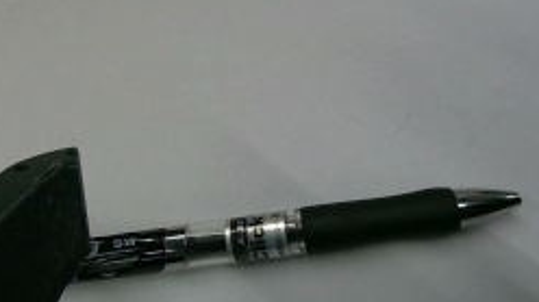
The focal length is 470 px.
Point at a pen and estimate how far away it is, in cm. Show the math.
Position in the image: (333, 227)
Endpoints: (295, 208), (302, 253)
Size in pixels = √((302 − 295)² + (253 − 208)²) = 46 px
True size ≈ 1.2 cm
Depth = focal length × true size / size in pixels = 470 × 1.2 / 46 = 12.3 cm
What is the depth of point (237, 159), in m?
0.143
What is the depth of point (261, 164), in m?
0.141
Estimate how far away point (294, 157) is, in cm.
14.0
